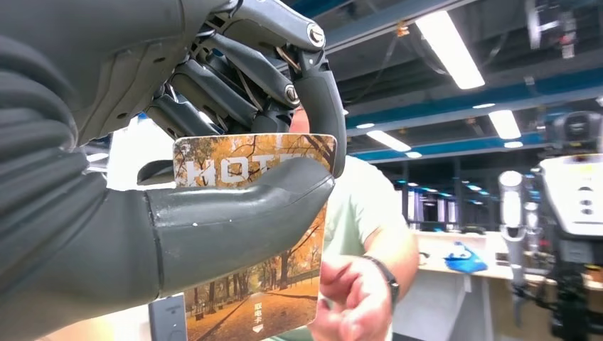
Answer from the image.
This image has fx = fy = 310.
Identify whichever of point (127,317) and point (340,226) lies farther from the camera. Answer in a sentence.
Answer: Looking at point (127,317) and point (340,226), the one further back is point (340,226).
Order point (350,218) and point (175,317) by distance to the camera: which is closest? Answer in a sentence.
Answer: Depth-wise, of point (350,218) and point (175,317), the nearer is point (175,317).
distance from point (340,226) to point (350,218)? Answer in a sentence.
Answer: The vector from point (340,226) to point (350,218) has a length of 2.7 centimeters.
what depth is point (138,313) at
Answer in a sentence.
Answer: Point (138,313) lies at roughly 40.1 centimeters from the camera.
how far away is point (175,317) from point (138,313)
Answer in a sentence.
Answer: The Euclidean distance from point (138,313) to point (175,317) measures 5.6 centimeters.
